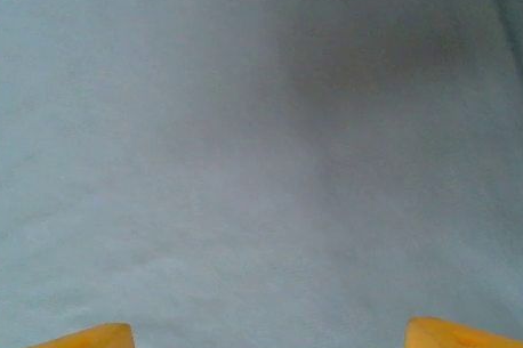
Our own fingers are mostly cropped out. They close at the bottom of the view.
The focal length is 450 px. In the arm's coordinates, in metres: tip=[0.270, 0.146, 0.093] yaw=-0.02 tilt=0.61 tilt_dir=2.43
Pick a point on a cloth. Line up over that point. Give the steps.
Cloth: pixel (251, 131)
Going straight down, the gripper lands at: (371, 255)
Gap right in the image ≈ -0.047 m
Gap up in the image ≈ 0.046 m
Image right, in the arm's axes = (cos(yaw), sin(yaw)) = (cos(-0.02), sin(-0.02)) = (1.000, -0.020)
Image up, in the arm's axes = (-sin(yaw), cos(yaw)) = (0.020, 1.000)
Move = gap right * image right + gap up * image up = -0.047 * (1.000, -0.020) + 0.046 * (0.020, 1.000) = (-0.046, 0.047) m
Goal = tip + move = (0.270, 0.146) + (-0.046, 0.047) = (0.224, 0.193) m
Length of the move = sqrt((-0.046)^2 + 0.047^2) = 0.066 m
Already lined up (within 0.02 m)? 0.066 >= 0.02, so no
